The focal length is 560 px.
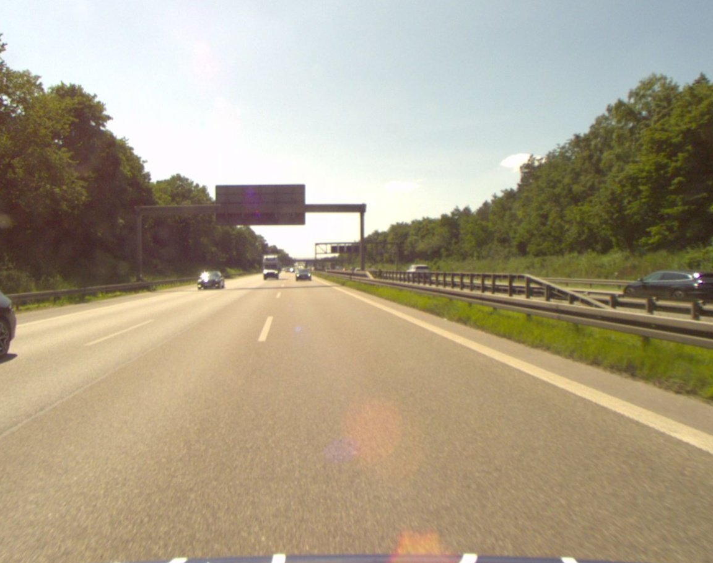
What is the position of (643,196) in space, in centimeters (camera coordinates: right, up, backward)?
(2395, 736, -5251)

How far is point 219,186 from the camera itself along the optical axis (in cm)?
4759

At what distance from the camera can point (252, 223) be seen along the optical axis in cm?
4813

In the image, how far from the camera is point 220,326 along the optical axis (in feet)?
51.6

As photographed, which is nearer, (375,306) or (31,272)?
(375,306)

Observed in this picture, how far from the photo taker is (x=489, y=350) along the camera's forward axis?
35.9ft

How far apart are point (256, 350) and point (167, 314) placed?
1027 centimetres

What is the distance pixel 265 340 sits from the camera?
12784mm

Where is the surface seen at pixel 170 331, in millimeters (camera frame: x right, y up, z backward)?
(-5217, -1365, -14839)

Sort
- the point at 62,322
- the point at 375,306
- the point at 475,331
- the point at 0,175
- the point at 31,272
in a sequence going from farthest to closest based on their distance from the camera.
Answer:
the point at 0,175 > the point at 31,272 > the point at 375,306 > the point at 62,322 > the point at 475,331

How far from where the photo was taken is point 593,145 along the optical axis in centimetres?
6822

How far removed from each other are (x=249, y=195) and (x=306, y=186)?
200 inches

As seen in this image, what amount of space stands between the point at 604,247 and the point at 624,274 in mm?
10993

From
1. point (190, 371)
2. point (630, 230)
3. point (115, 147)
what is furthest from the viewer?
point (630, 230)

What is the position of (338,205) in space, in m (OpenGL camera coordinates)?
(-1.99, 6.46, -47.82)

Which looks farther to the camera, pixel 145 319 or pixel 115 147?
pixel 115 147

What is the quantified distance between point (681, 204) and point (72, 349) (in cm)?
4742

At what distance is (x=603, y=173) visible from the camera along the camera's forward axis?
67910 mm

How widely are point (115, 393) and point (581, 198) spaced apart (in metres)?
70.5

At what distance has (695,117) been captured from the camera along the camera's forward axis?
151 feet

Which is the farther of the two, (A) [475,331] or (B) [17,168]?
(B) [17,168]

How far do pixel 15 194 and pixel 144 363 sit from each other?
31.0 metres

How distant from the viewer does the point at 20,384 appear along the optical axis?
26.4ft
